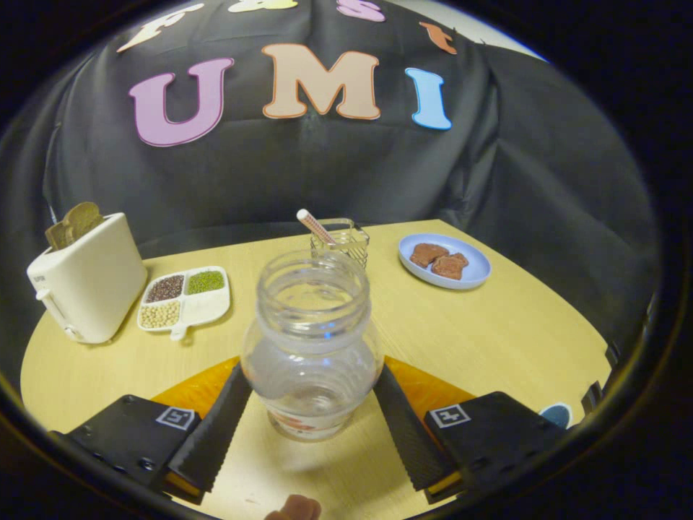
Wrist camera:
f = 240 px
What distance is the spot at pixel (450, 148) from the camera at?
1: 1457 mm
2: 696 mm
=> 2: 696 mm
Checking: how far is the spot at pixel (225, 213) from my camera right now?
1: 100 mm
2: 180 mm
3: 322 mm
4: 576 mm
=> 4: 576 mm
Please determine how far apart the spot at pixel (175, 409) and the spot at pixel (139, 279) are.
1: 405 mm
2: 997 mm
3: 635 mm
=> 1: 405 mm
Is the spot at pixel (155, 230) set back farther from the camera than the spot at pixel (139, 279)?
1: Yes
2: No
=> 1: Yes
The spot at pixel (275, 97) vs the spot at pixel (175, 409): is the first one farther from the camera?
1: Yes
2: No
=> 1: Yes
